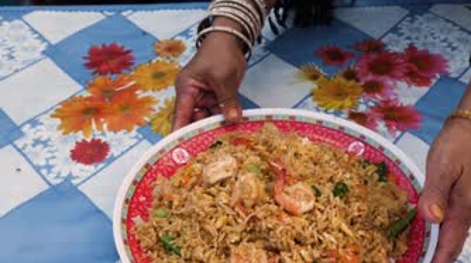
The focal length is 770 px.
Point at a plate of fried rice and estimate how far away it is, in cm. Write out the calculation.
Location: (274, 227)
Opposite edges: (113, 224), (437, 229)
Apparent size = sqrt((437 - 113)^2 + (229 - 224)^2) = 324 px
Real size: about 29.8 cm
Depth = focal length * real size / apparent size = 770 * 29.8 / 324 = 70.8 cm
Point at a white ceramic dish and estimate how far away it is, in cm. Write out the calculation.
Location: (302, 125)
Opposite edges: (116, 201), (437, 229)
Apparent size = sqrt((437 - 116)^2 + (229 - 201)^2) = 322 px
Real size: about 32.3 cm
Depth = focal length * real size / apparent size = 770 * 32.3 / 322 = 77.2 cm
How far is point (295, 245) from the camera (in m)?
0.69
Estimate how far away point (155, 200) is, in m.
0.74
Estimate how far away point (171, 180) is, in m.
0.75
